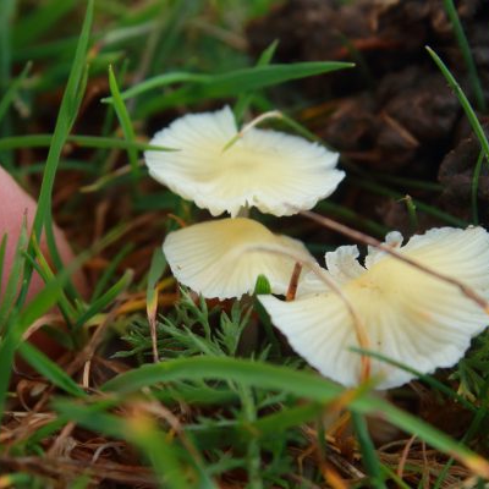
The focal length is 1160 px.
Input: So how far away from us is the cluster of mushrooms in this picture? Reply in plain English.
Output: 8.7 cm from the camera.
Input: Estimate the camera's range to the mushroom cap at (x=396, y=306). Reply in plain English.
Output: I'd estimate 8.6 cm.
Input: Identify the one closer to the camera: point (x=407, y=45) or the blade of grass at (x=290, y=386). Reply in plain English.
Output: The blade of grass at (x=290, y=386) is the nearer one.
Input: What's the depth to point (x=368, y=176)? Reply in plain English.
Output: I'd estimate 11.2 cm.
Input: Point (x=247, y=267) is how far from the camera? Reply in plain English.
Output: About 9.2 cm from the camera.
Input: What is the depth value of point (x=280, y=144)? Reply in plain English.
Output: It's about 10.3 cm away.
